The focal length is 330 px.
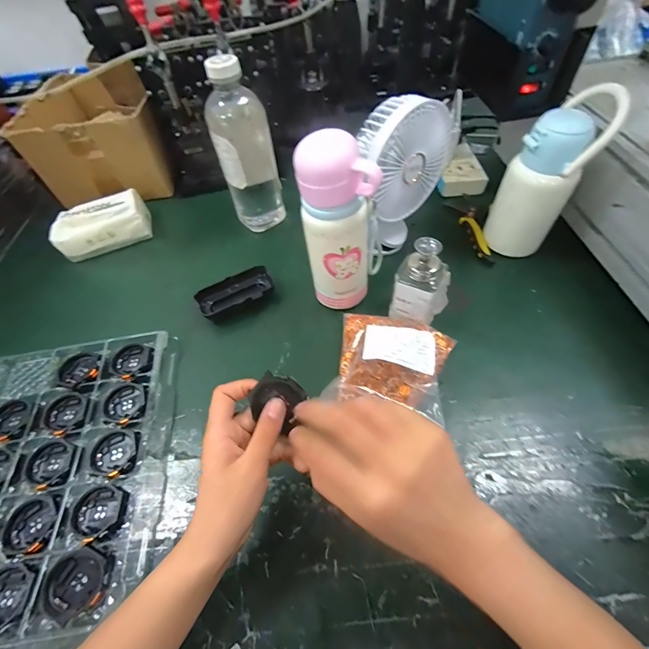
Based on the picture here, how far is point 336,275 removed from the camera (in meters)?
0.40

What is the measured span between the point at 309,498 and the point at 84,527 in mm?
223

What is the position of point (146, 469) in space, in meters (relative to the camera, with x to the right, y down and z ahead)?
(-0.191, 0.155, 0.354)

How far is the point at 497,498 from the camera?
319 mm

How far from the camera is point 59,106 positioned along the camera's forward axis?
2.025ft

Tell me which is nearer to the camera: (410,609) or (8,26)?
(410,609)

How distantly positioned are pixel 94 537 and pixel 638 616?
0.47 m

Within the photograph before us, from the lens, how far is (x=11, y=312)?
1.783 feet

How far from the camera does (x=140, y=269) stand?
0.58m

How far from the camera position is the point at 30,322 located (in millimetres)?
539

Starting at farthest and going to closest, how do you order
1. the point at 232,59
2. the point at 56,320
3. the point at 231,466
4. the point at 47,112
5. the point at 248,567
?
the point at 47,112, the point at 56,320, the point at 232,59, the point at 248,567, the point at 231,466

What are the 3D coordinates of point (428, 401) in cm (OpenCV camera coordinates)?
(11.3, 8.4, 35.9)

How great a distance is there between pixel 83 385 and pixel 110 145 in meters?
0.43

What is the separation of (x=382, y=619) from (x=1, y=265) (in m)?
0.79

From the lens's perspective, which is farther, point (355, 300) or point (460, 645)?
point (355, 300)

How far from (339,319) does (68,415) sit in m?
0.36

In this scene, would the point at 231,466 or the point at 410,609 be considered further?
the point at 410,609

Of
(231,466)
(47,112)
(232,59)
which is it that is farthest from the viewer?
(47,112)

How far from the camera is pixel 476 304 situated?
0.47 meters

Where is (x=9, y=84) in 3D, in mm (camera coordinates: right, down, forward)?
(-802, -611, 844)

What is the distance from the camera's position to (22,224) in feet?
2.09

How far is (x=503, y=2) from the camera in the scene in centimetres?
42.7

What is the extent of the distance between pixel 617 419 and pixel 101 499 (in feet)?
1.80
